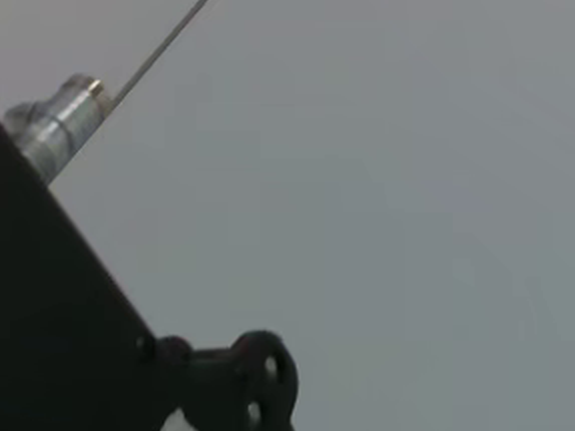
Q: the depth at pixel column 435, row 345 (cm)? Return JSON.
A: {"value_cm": 47.4}
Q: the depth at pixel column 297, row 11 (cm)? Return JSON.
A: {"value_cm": 53.6}
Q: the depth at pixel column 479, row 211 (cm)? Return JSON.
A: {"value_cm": 48.2}
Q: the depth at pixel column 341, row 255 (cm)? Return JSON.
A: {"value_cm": 49.8}
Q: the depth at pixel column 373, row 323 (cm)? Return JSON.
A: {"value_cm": 48.6}
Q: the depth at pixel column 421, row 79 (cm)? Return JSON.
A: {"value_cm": 50.5}
